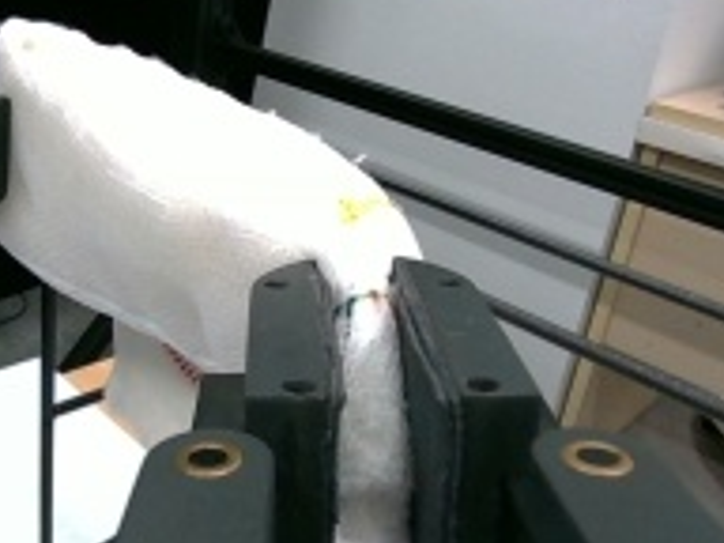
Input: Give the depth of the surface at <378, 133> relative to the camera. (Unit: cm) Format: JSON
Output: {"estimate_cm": 162.7}
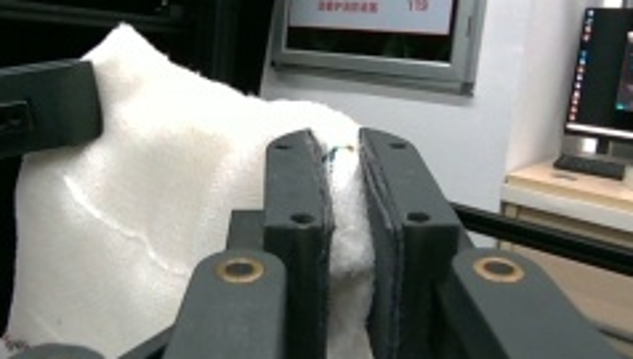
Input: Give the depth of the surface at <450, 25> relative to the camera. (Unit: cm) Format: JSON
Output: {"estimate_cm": 139.3}
